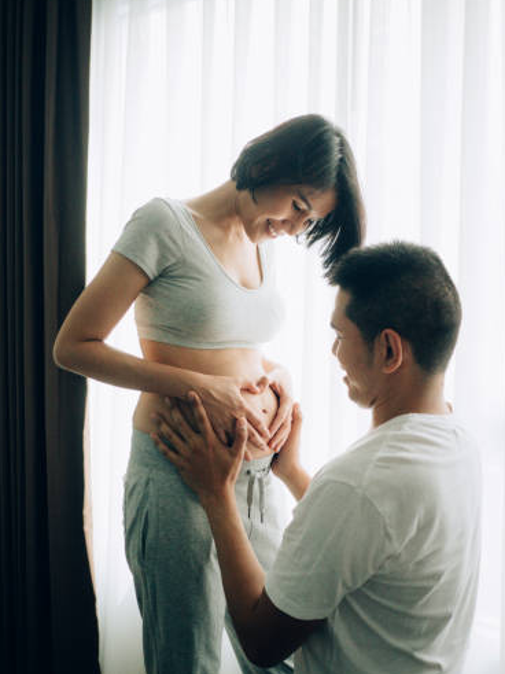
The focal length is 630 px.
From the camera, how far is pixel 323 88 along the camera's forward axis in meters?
1.64

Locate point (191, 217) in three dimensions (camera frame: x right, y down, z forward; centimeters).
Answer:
(-12, -24, 125)

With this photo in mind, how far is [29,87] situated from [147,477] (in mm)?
1411

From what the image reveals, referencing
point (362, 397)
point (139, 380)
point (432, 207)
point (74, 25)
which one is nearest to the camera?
point (362, 397)

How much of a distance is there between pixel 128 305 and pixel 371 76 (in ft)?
2.74

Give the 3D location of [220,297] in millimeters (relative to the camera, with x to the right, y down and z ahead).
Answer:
(-63, -78, 1233)

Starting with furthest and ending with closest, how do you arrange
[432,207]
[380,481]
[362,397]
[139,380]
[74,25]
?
1. [74,25]
2. [432,207]
3. [139,380]
4. [362,397]
5. [380,481]

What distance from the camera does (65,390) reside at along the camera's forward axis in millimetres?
2010

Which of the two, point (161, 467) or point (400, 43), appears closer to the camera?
point (161, 467)

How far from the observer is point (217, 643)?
1255mm

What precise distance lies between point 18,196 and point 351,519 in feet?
5.54

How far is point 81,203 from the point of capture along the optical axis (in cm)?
198

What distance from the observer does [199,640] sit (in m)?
1.23

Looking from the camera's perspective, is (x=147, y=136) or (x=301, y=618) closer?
(x=301, y=618)

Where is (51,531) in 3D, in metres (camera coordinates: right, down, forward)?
(-0.63, 0.61, 2.03)

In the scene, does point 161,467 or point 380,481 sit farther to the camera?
point 161,467

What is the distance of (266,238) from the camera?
139 centimetres

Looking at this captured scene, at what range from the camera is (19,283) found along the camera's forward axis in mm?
2091

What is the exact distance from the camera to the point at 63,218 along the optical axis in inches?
79.1

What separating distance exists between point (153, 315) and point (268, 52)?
0.91 m

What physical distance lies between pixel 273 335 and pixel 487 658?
0.93 metres

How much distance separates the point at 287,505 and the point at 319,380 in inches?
14.8

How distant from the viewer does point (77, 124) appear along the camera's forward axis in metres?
1.99
